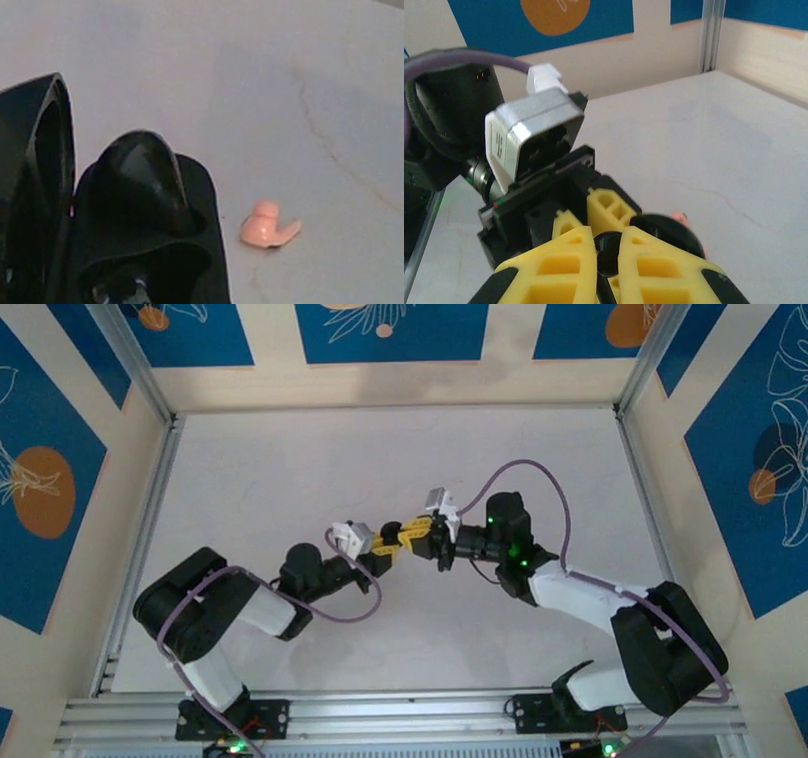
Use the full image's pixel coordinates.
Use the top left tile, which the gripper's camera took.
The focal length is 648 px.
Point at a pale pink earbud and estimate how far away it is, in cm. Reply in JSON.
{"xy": [271, 229], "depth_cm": 29.4}
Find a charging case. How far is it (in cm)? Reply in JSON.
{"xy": [140, 290], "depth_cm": 7.8}
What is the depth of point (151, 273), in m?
0.081
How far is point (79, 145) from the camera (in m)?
0.353
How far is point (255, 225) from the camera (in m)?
0.293
